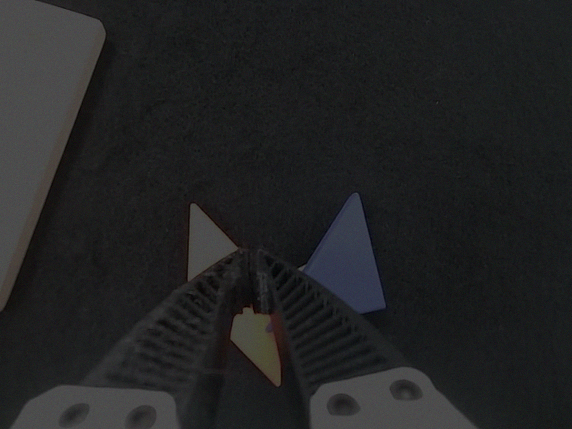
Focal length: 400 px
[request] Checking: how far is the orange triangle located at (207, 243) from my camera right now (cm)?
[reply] 16.1
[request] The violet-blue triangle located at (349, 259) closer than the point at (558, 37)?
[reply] yes
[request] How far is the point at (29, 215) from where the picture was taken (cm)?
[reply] 15.4
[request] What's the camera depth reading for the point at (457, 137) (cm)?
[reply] 20.3
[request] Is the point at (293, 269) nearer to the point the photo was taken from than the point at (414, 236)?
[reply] yes
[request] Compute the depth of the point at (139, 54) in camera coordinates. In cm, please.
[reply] 18.2
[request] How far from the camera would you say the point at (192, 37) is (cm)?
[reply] 18.9
